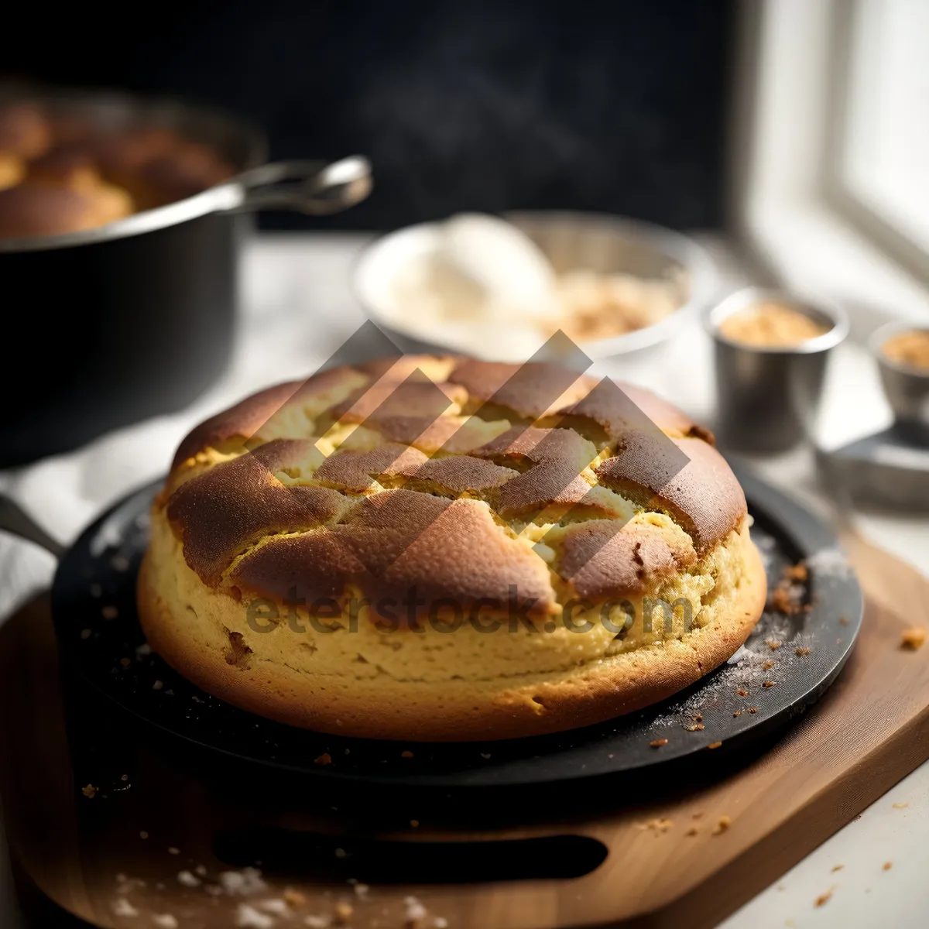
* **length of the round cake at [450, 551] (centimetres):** 20.4
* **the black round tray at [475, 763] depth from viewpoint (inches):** 21.0
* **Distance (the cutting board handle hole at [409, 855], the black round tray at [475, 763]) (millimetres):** 36
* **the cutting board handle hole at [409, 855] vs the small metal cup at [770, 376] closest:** cutting board handle hole
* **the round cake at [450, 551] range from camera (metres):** 0.542
